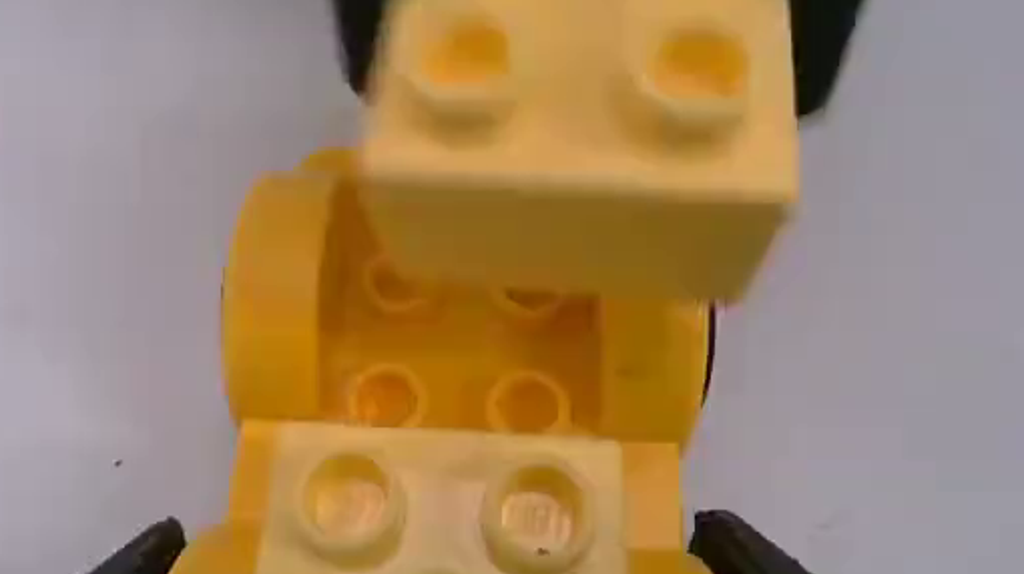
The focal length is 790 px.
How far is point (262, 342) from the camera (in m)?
0.091
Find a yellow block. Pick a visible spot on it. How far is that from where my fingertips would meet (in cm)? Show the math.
Where the fingertips would meet: at (442, 559), depth ≈ 9.5 cm
Yellow block: at (334, 336), depth ≈ 9.5 cm
Ahead = object depth - fingertip depth = 9.5 - 9.5 = 0.0 cm
Right of the fingertips ≈ -1.3 cm
Down from the fingertips ≈ -2.7 cm
Distance = sqrt(ahead^2 + right^2 + down^2) = sqrt(0.0^2 + (-1.3)^2 + (-2.7)^2) = 3.0 cm
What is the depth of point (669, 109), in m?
0.055
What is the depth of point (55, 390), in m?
0.120
